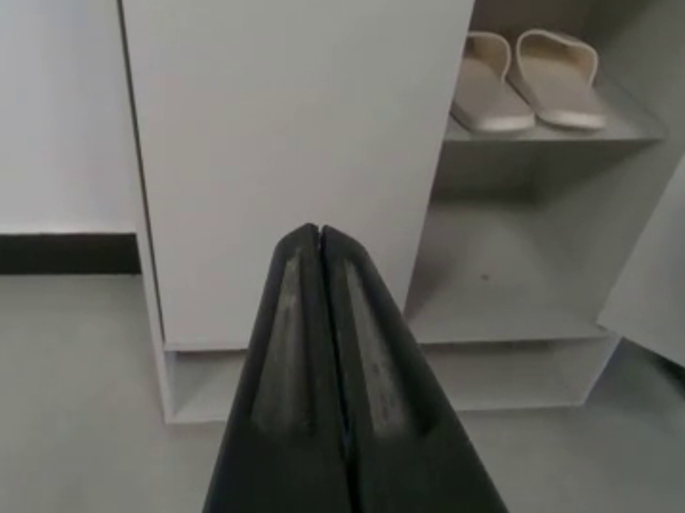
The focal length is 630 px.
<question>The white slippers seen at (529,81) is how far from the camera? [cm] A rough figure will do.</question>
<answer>About 71 centimetres.</answer>
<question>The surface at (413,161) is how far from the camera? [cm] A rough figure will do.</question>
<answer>About 59 centimetres.</answer>
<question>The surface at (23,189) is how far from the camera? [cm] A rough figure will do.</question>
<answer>About 85 centimetres.</answer>
